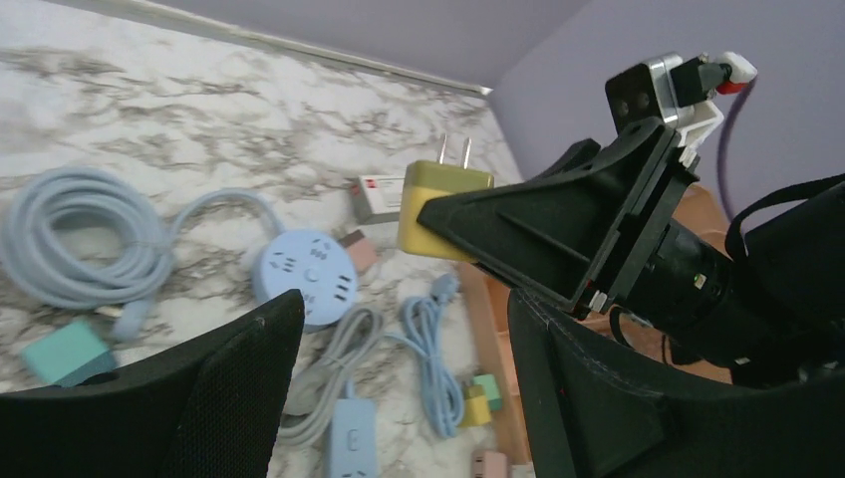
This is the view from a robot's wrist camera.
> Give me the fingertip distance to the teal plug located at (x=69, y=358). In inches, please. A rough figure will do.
12
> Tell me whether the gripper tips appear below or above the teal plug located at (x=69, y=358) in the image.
above
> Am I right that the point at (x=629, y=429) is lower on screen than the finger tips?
yes
